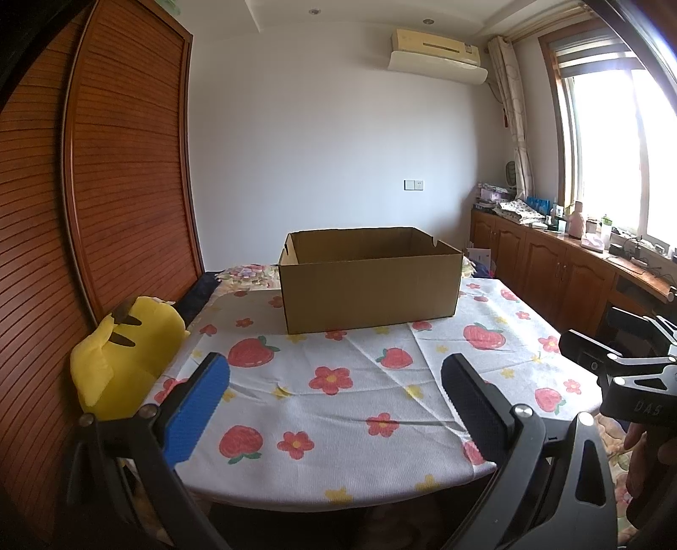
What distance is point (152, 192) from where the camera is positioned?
0.752 m

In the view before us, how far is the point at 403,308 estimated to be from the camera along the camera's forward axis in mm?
427

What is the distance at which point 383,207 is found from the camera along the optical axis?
2079 millimetres

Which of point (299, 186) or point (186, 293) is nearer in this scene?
point (186, 293)

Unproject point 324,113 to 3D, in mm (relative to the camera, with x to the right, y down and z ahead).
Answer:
(-92, -1322, 1755)

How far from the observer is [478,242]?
2048mm

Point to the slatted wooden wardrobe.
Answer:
(106, 191)

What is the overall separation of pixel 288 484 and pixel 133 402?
1.476ft

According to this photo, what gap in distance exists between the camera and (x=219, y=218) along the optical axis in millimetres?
2031

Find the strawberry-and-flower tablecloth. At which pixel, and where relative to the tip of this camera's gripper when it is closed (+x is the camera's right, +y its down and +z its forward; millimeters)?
[360, 406], offset (28, 110, 144)

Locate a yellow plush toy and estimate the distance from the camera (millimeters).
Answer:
(123, 360), 425 millimeters

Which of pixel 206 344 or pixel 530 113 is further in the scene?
pixel 530 113

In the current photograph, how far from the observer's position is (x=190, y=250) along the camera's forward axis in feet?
3.558

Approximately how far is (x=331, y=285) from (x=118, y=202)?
2.412ft

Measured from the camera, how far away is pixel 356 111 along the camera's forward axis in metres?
1.757

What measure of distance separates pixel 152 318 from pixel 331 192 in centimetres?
174.1

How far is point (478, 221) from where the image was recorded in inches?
78.96

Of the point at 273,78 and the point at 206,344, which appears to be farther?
the point at 273,78

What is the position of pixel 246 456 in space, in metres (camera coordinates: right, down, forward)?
(-0.090, 0.176, 0.207)

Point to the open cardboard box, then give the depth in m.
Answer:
[370, 288], 0.402 m

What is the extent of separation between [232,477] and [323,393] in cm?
15.1
